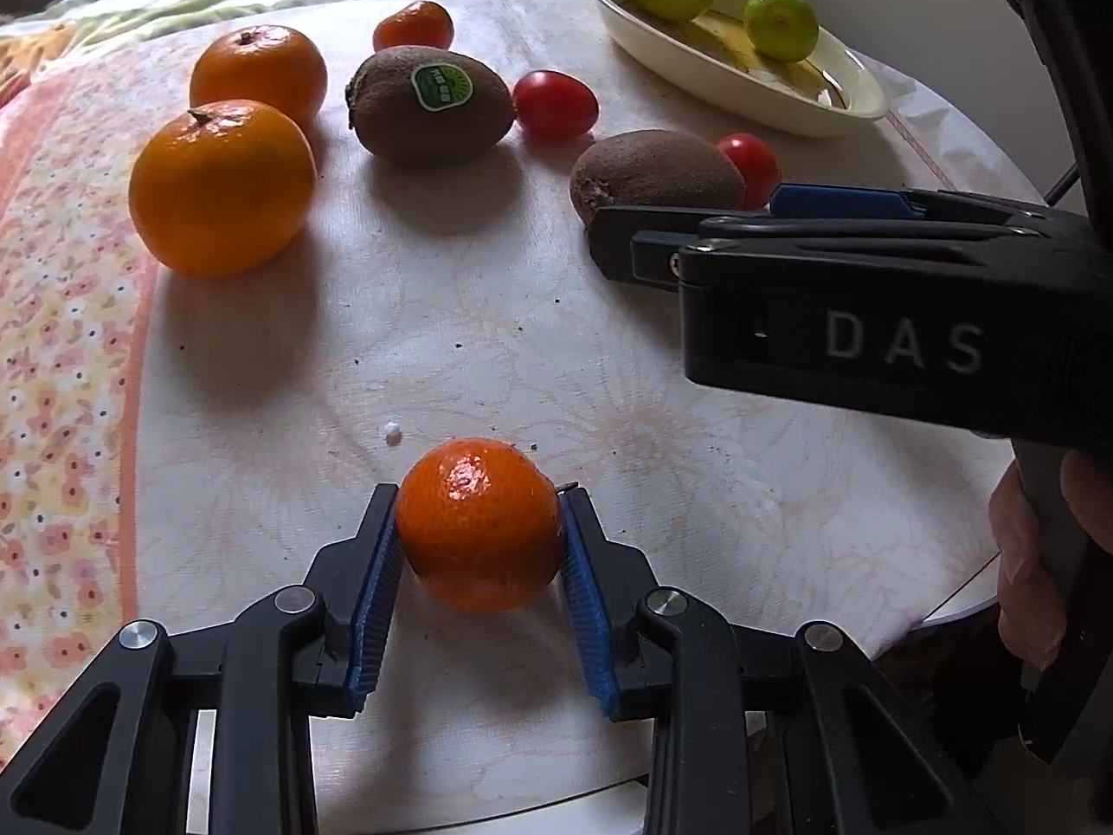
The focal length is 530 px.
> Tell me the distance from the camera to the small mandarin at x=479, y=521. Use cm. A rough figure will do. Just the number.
9
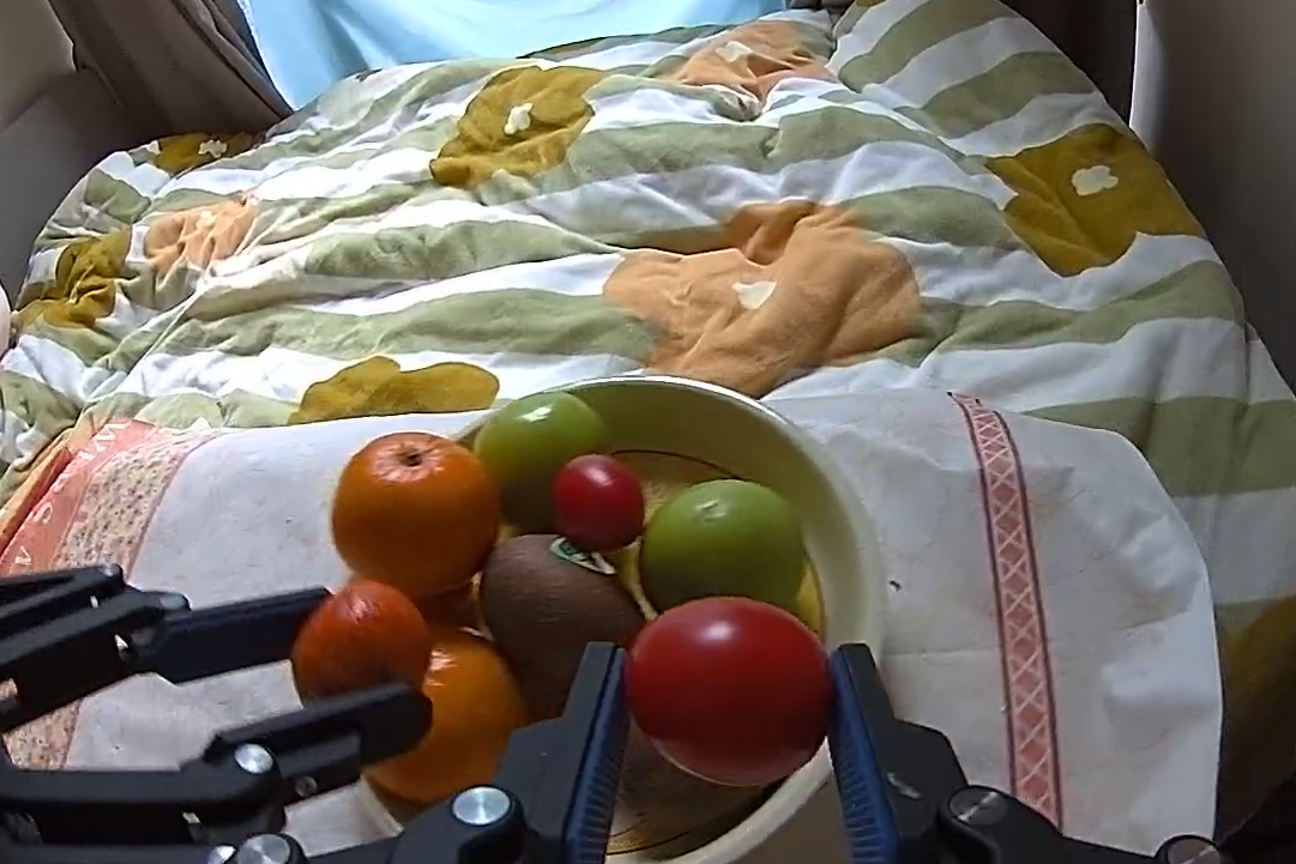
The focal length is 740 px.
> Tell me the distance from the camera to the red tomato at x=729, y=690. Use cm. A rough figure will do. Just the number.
10
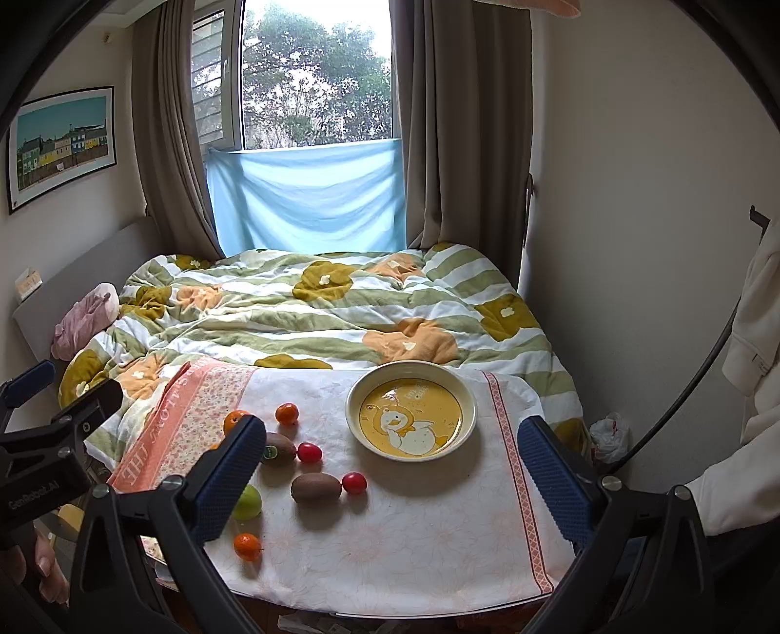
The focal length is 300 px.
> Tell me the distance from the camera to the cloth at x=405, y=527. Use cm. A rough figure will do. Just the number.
32
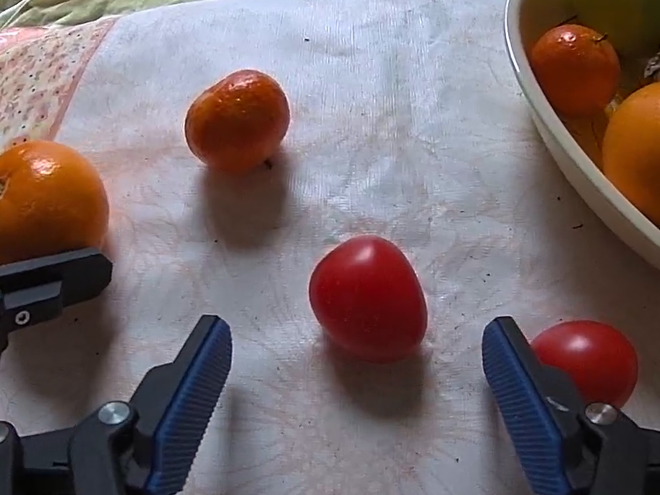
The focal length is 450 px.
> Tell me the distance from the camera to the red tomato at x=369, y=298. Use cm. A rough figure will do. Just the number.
11
